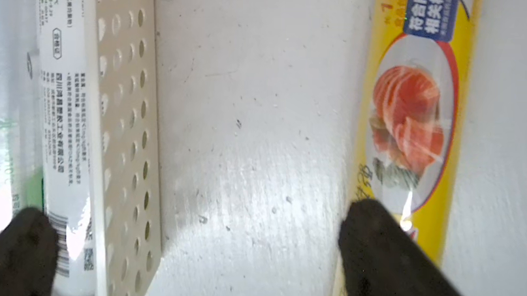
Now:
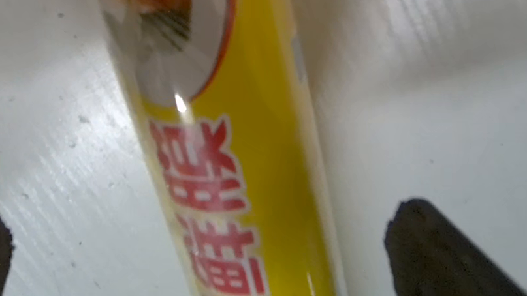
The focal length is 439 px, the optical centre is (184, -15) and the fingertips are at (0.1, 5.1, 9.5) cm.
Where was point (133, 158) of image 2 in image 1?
[306, 237]
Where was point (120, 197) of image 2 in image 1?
[286, 258]
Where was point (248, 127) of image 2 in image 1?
[421, 240]
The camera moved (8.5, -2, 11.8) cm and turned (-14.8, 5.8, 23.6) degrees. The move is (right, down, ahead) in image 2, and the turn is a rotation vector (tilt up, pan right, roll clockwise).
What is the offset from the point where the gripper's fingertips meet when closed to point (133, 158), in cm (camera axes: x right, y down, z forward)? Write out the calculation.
In image 1: (306, 237)
Lens distortion: small
Without the rotation = (306, 237) rotated by (14.8, -5.8, -23.6) degrees = (310, 50)
Parallax in x = 310 - 133 = 177 px
Pixels from centre = 310 - 184 = 126 px
Depth = (focal length · move right - pixels from centre · move ahead) / parallax = (439 · 8.5 - 126 · 11.8) / 177 = (3731.5 - 1486.8) / 177 = 2244.7 / 177 = 12.7 cm
Right of the camera ≈ -1.5 cm
Down from the camera ≈ 4.7 cm
From the fingertips = (right, down, depth) - fingertips = (-1.5, 4.7, 12.7) - (0.1, 5.1, 9.5) = (-1.6, -0.4, 3.2) cm
Is that point where the fingertips would close? no
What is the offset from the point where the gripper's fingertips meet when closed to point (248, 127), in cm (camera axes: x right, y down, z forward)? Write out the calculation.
In image 1: (421, 240)
Lens distortion: small
Without the rotation = (421, 240) rotated by (14.8, -5.8, -23.6) degrees = (401, 10)
Parallax in x = 401 - 248 = 153 px
Pixels from centre = 401 - 184 = 217 px
Depth = (focal length · move right - pixels from centre · move ahead) / parallax = (439 · 8.5 - 217 · 11.8) / 153 = (3731.5 - 2560.6) / 153 = 1170.9 / 153 = 7.7 cm
Right of the camera ≈ 1.1 cm
Down from the camera ≈ 2.3 cm
From the fingertips = (right, down, depth) - fingertips = (1.1, 2.3, 7.7) - (0.1, 5.1, 9.5) = (1.0, -2.8, -1.8) cm
Is that point where the fingertips would close? no
